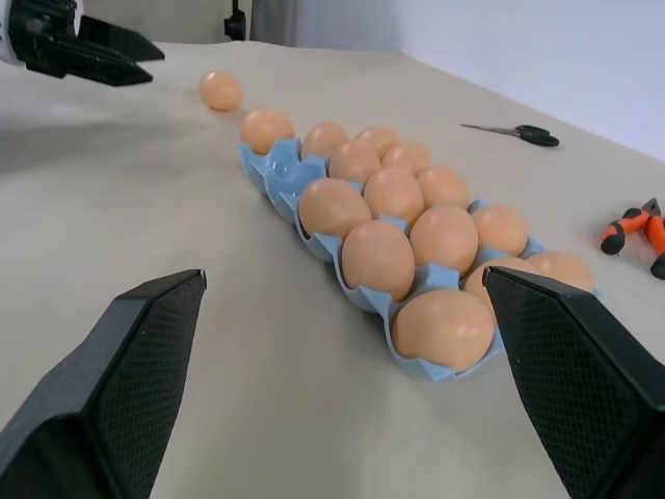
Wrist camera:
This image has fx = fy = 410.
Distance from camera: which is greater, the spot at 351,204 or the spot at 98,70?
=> the spot at 98,70
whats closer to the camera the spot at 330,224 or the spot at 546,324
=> the spot at 546,324
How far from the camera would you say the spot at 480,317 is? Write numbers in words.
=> nineteen centimetres
